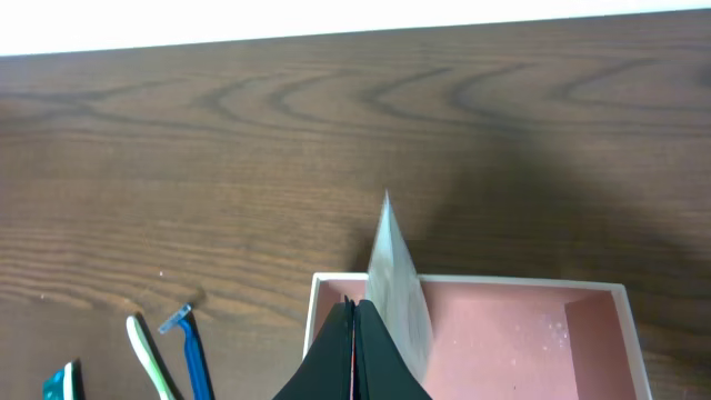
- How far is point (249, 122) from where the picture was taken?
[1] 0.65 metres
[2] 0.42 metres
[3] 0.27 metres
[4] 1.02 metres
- 2
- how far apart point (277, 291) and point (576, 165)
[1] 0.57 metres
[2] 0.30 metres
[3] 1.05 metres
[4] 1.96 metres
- 2
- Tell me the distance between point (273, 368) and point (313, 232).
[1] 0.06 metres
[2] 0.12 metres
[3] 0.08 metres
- 2
